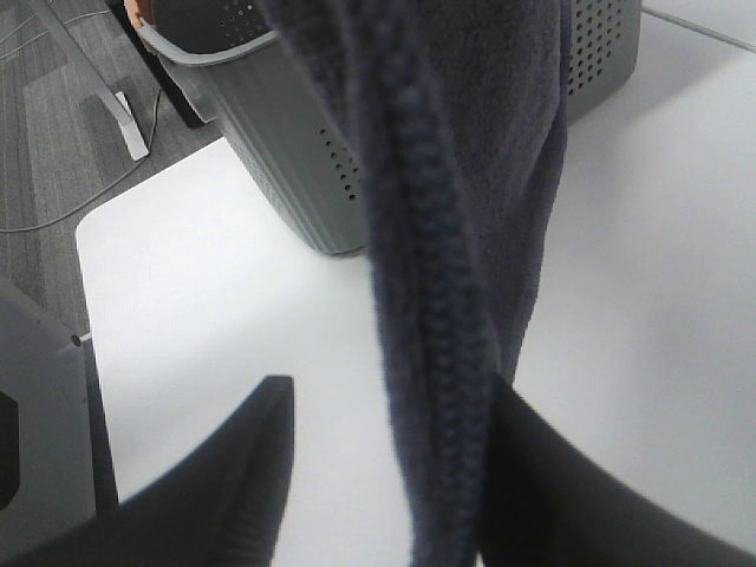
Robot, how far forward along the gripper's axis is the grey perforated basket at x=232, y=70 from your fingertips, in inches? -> Around 9.7 inches to go.
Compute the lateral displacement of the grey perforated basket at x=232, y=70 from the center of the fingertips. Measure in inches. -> 3.0 inches left or so.
